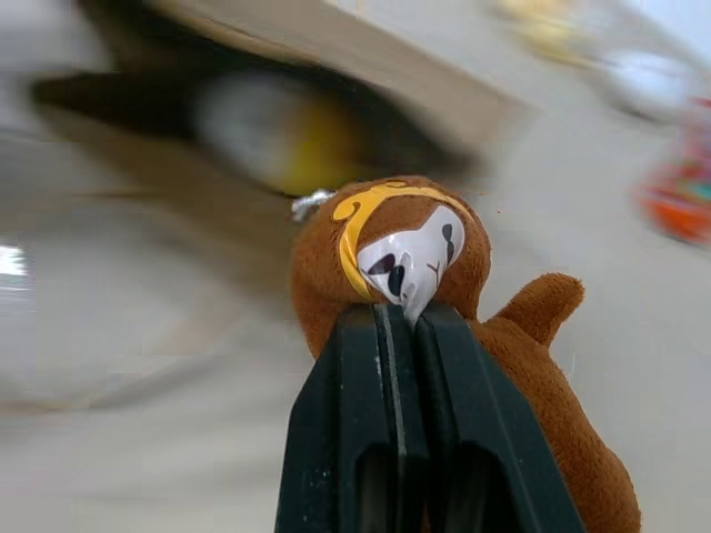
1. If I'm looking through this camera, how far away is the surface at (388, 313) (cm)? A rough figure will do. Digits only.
8
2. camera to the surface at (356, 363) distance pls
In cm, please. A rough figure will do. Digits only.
7
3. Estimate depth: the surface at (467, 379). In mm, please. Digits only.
65
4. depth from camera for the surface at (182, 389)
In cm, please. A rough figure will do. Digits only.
21
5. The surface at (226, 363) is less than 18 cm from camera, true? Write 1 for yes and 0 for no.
0
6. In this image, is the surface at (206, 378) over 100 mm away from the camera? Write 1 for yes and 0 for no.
1
